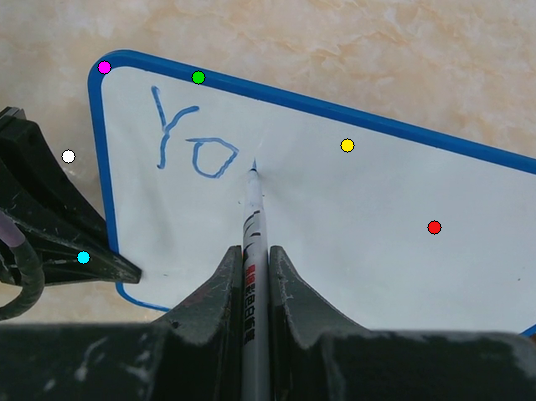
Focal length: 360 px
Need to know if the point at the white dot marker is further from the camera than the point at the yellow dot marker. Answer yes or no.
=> yes
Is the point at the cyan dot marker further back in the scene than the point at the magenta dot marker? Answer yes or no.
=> yes
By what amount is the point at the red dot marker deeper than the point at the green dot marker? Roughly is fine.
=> 4 cm
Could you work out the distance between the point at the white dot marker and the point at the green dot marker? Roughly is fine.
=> 22 cm
